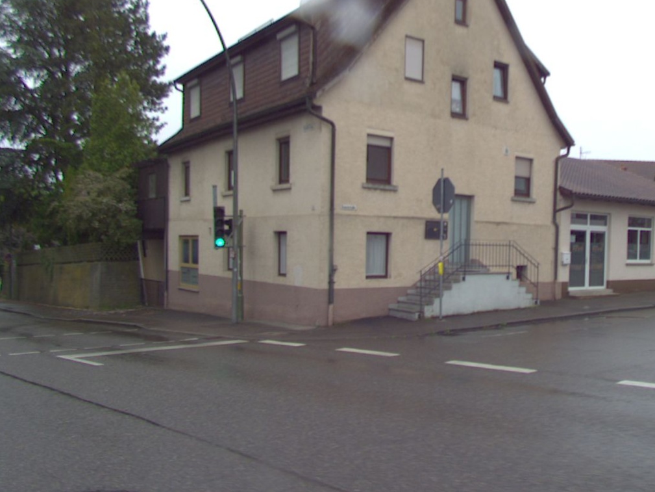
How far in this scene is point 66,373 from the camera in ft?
36.4

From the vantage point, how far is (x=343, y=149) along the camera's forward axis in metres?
16.6

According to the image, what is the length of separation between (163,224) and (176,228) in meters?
1.15

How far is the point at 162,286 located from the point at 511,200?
16.4m

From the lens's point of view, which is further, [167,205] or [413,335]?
[167,205]

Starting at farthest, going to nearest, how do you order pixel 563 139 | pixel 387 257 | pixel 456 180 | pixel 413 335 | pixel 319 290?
pixel 563 139
pixel 456 180
pixel 387 257
pixel 319 290
pixel 413 335

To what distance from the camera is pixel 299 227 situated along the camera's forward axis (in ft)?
56.2

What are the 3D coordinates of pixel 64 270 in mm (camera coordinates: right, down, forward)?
(-12122, 1134, 32584)

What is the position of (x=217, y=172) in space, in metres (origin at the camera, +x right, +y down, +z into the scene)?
(-3.57, -2.34, 22.34)

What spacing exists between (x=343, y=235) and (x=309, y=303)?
190 cm

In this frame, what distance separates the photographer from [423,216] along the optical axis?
17911 mm

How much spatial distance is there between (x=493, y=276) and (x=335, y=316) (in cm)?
473

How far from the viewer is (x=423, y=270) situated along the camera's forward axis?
17874mm

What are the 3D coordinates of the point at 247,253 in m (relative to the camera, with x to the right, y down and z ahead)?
(-2.32, 0.23, 20.01)

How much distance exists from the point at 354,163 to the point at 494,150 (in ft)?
16.6

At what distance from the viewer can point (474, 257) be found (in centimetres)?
1894

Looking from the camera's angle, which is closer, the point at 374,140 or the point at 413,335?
the point at 413,335

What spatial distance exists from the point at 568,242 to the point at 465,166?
5.21 meters

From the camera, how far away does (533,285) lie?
2009cm

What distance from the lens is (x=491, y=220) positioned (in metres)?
19.3

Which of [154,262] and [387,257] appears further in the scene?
[154,262]

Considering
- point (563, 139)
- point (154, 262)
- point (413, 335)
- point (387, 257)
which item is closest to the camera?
point (413, 335)

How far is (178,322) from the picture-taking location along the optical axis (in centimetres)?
2184
